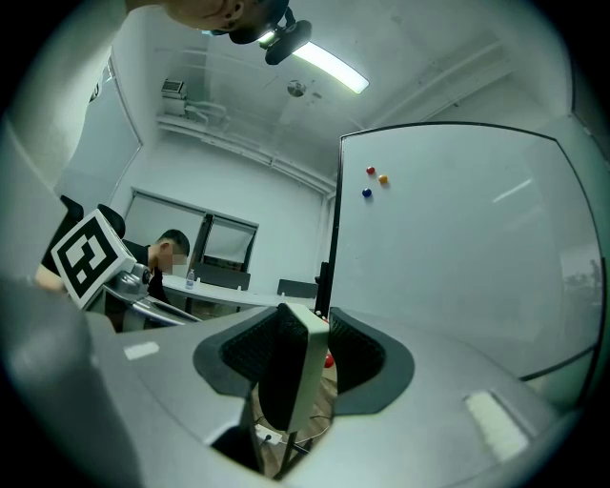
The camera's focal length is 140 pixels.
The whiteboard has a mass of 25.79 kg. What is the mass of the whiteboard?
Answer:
The whiteboard has a mass of 25.79 kg.
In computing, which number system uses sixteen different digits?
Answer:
Hexadecimal
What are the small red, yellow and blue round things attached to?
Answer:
They are attached to the whiteboard.
Camera-wise, the spot at column 251, row 142 or the spot near column 329, row 361, which is closer?
Answer:
The spot near column 329, row 361.
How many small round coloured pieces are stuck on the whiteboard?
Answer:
There are three small round pieces on the whiteboard.
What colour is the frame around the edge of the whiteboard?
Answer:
The frame of the whiteboard is black.
Distance of the spot at column 225, row 220 from the lens?
Answer:
2.11 metres.
